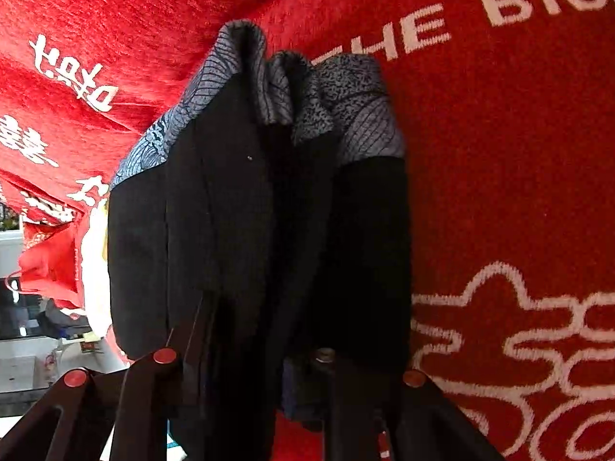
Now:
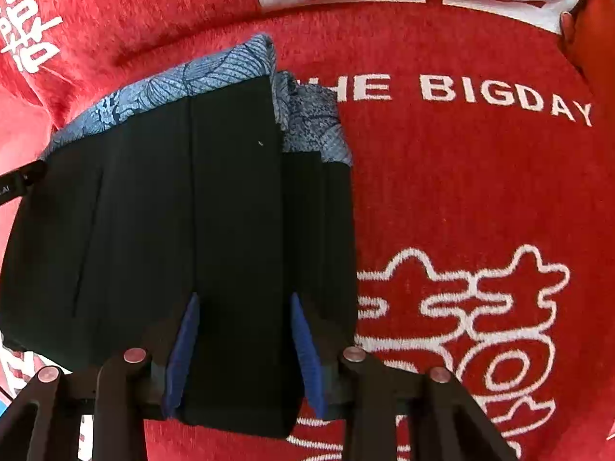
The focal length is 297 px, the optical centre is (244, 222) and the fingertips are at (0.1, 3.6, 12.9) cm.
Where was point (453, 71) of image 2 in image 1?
out of view
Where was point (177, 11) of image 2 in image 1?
[193, 17]
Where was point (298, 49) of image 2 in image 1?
[331, 7]
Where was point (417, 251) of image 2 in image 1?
[506, 267]
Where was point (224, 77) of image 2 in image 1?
[205, 91]
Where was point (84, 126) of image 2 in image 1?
[141, 160]
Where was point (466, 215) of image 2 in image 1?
[569, 204]
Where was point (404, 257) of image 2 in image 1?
[488, 275]
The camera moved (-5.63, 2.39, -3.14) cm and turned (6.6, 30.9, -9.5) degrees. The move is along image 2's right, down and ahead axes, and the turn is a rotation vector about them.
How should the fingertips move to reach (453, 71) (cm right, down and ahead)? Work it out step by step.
Same point in image 1: out of view, so can't triangulate
Depth by eye ≈ 16.0 cm
Right of the camera ≈ 15.8 cm
Down from the camera ≈ -11.4 cm
From the fingertips = (right, down, depth) - fingertips = (15.8, -11.4, 16.0) - (0.1, 3.6, 12.9) = (15.7, -15.0, 3.1) cm
Between the fingers? no
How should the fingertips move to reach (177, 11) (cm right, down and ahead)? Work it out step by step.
Same point in image 1: (193, 17)
Lens distortion: too large to triangulate
Depth by eye ≈ 20.2 cm
Right of the camera ≈ -5.7 cm
Down from the camera ≈ -18.1 cm
From the fingertips = (right, down, depth) - fingertips = (-5.7, -18.1, 20.2) - (0.1, 3.6, 12.9) = (-5.8, -21.7, 7.3) cm
Between the fingers? no
